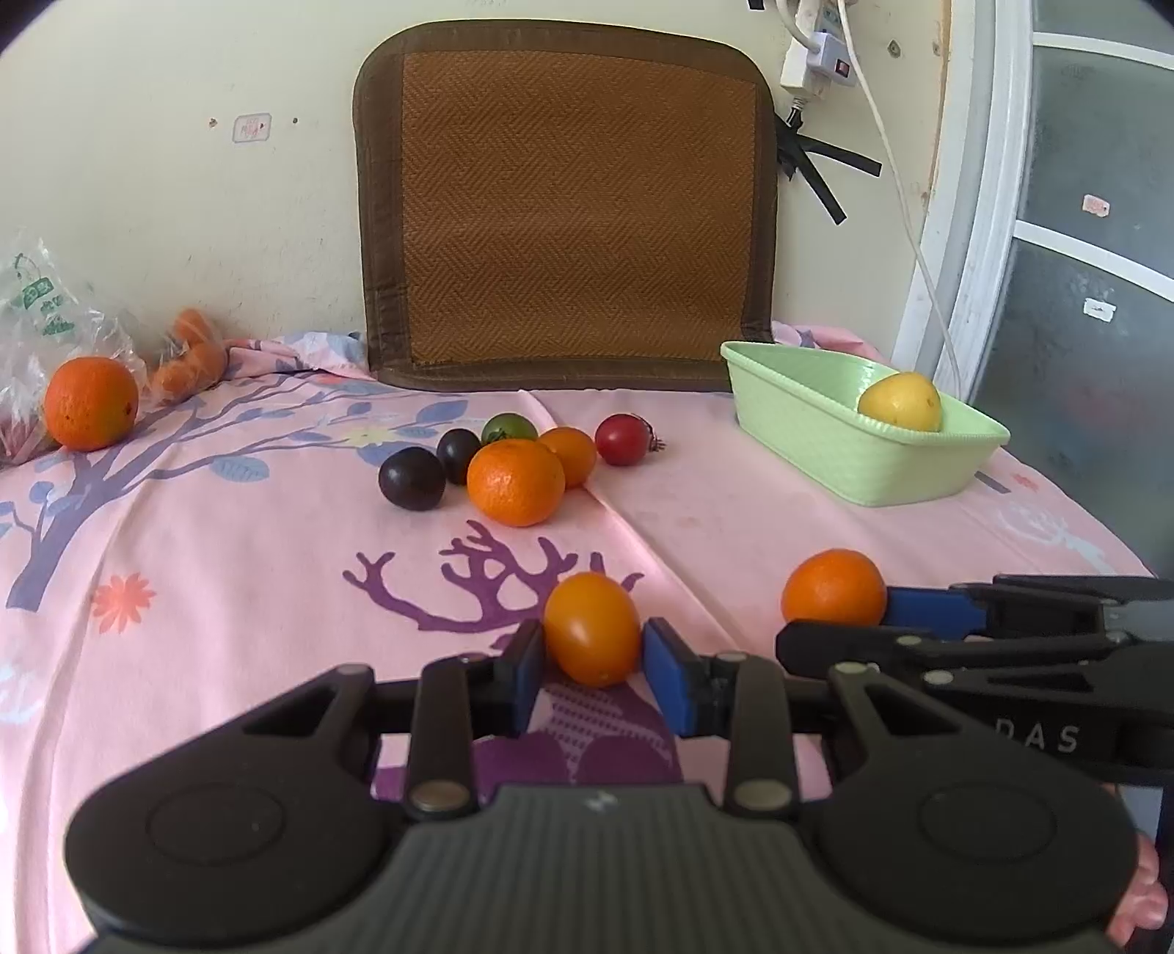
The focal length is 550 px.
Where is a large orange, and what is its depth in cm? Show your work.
Location: (515, 478)
Endpoints: (467, 482), (564, 482)
Apparent span = 564 − 467 = 97 px
True span ≈ 4.0 cm
Depth = focal length × true span ÷ apparent span = 550 × 4.0 ÷ 97 = 22.7 cm
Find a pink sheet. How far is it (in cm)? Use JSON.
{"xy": [189, 571], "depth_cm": 16.8}
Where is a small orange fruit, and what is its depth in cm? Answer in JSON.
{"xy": [833, 584], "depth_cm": 16.8}
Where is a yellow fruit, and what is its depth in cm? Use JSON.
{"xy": [907, 398], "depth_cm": 32.6}
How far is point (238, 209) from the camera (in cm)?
33.0
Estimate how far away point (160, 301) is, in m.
0.336
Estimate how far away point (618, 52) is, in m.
0.348
